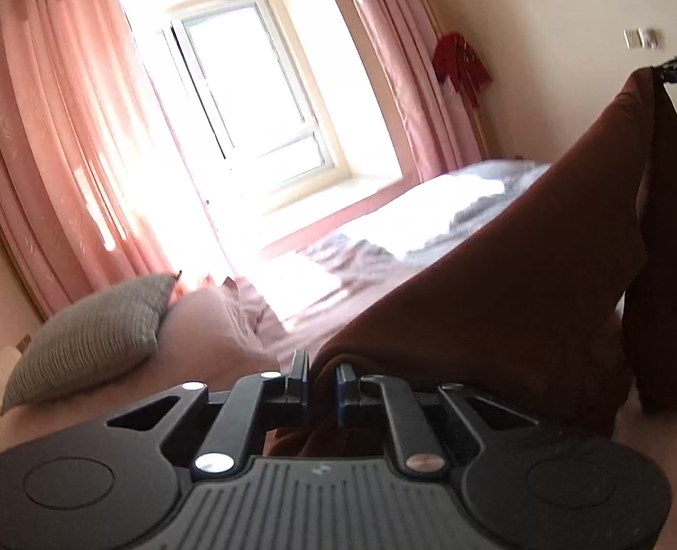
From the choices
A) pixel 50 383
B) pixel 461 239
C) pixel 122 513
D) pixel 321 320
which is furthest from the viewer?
pixel 461 239

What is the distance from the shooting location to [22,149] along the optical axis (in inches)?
44.71

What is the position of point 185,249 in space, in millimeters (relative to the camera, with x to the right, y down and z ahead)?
(-728, -122, 1617)

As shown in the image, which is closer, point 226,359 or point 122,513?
point 122,513

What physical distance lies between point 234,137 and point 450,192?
167.5 centimetres

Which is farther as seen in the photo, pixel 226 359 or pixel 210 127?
pixel 210 127

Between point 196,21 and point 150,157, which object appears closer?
point 150,157

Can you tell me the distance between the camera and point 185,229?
5.244 feet

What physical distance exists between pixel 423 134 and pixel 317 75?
1008 mm

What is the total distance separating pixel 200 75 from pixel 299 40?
0.796 meters

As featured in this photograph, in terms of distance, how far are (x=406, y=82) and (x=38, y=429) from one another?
86.34 inches

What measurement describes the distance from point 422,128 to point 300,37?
1.232 metres

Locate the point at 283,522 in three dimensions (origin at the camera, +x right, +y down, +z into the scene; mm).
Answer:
(-8, 40, 48)

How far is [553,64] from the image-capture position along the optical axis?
1.541 metres

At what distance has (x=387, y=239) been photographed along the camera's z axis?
115.7 centimetres

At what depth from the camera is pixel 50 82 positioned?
1.110 m

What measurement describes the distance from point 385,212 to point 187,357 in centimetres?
98.2

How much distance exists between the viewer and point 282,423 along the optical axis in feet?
0.323

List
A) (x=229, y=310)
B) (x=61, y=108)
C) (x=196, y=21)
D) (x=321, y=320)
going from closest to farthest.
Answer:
(x=229, y=310), (x=321, y=320), (x=61, y=108), (x=196, y=21)

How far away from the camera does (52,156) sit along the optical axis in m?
1.212

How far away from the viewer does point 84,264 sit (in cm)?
138.8

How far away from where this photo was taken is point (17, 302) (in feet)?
4.022

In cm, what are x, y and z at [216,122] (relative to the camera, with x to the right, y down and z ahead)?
(-82.7, -105.4, 223.4)
